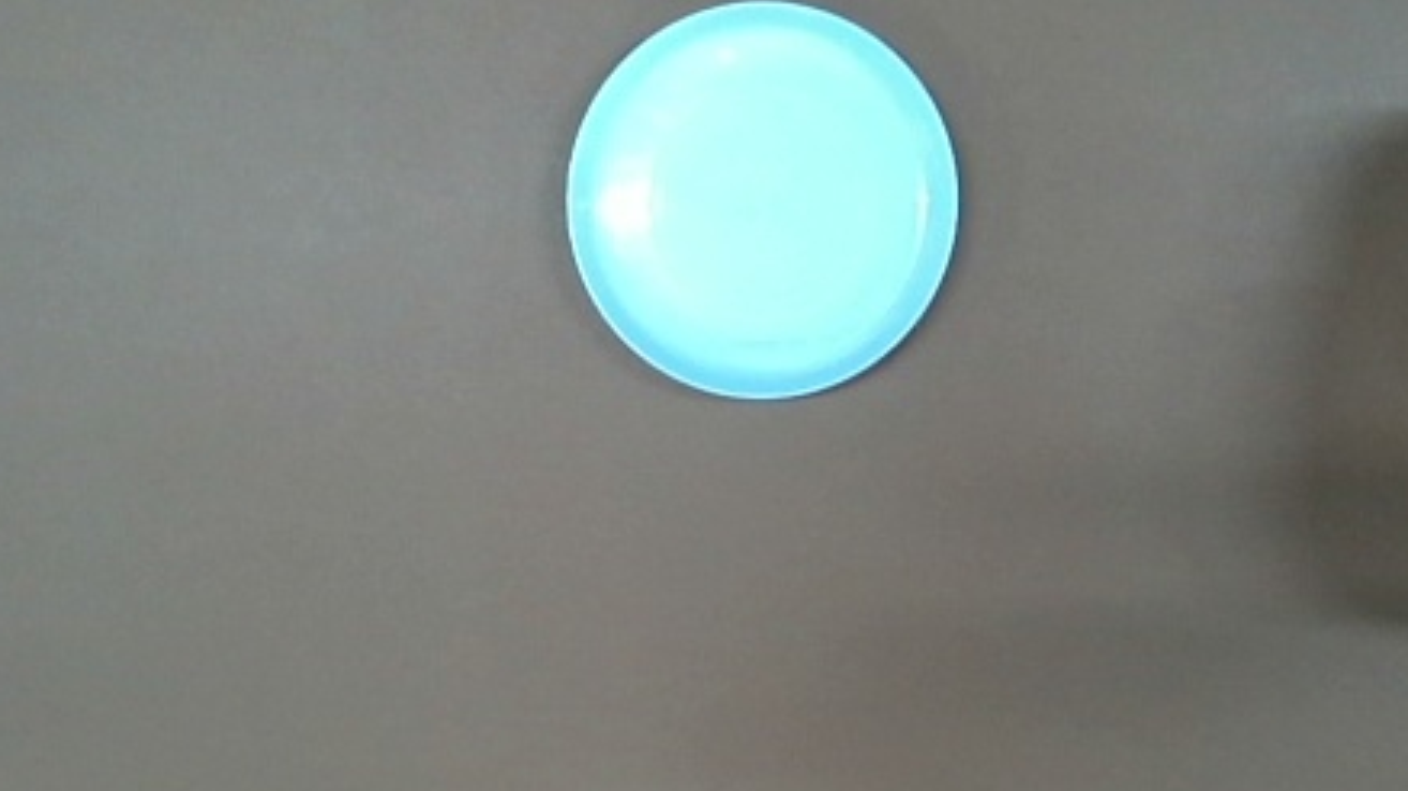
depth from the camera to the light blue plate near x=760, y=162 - 60 centimeters
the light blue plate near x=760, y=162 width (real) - 18 centimeters
